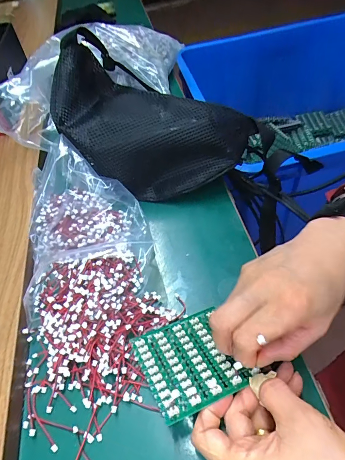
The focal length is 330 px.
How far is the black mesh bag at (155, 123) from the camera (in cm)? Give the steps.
Opposite edges: (56, 64), (238, 163)
True span ~ 25.7 cm
Apparent span = sqrt((238 - 56)**2 + (163 - 64)**2) = 207 px
Distance = focal length * true span / apparent span = 330 * 25.7 / 207 = 41.0 cm
